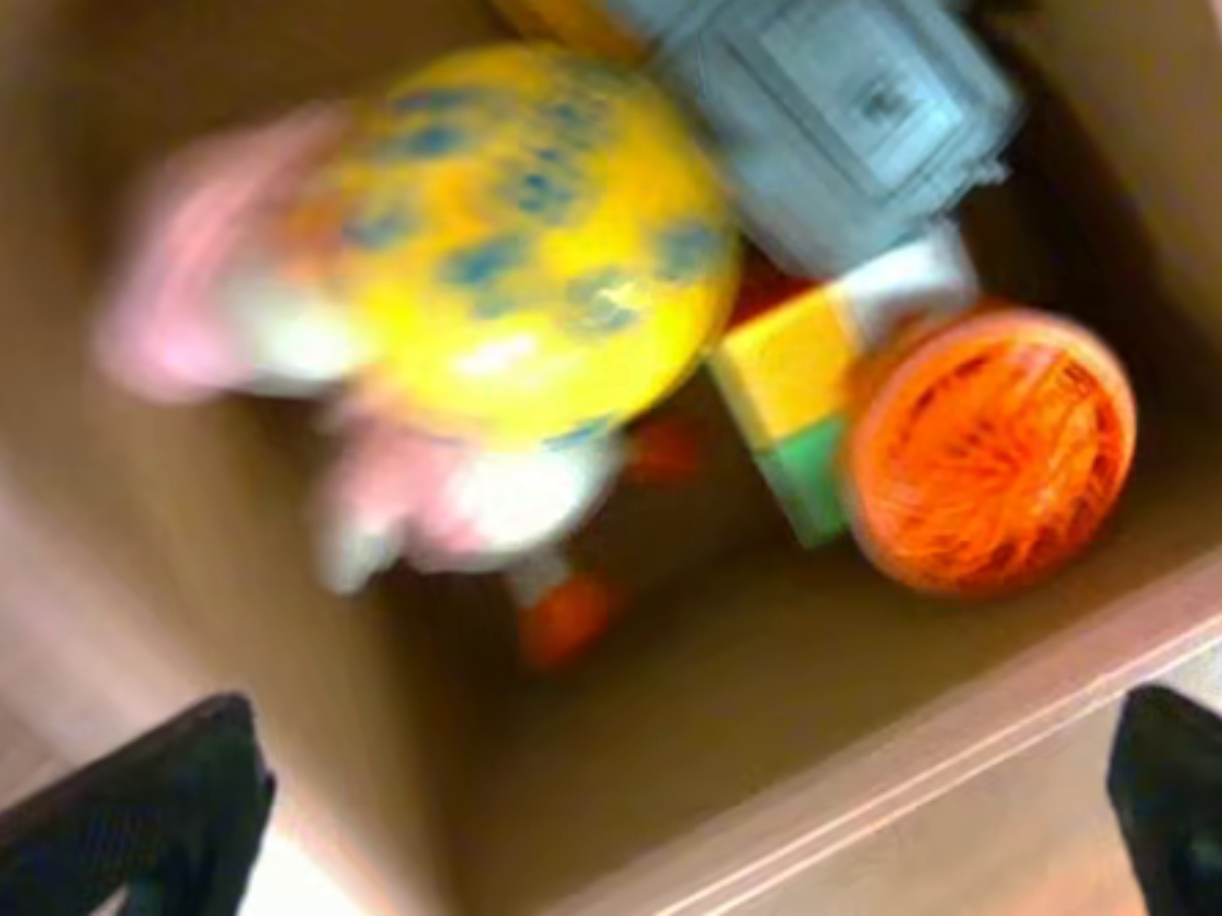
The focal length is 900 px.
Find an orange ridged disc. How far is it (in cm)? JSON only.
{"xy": [994, 448], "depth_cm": 16.9}
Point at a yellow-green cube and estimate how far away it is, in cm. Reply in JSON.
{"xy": [795, 376], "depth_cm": 17.7}
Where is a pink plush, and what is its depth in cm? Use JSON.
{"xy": [199, 296], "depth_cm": 16.2}
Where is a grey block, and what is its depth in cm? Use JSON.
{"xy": [820, 75], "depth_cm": 14.0}
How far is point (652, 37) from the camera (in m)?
0.141
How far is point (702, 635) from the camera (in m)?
0.217
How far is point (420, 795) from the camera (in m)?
0.177
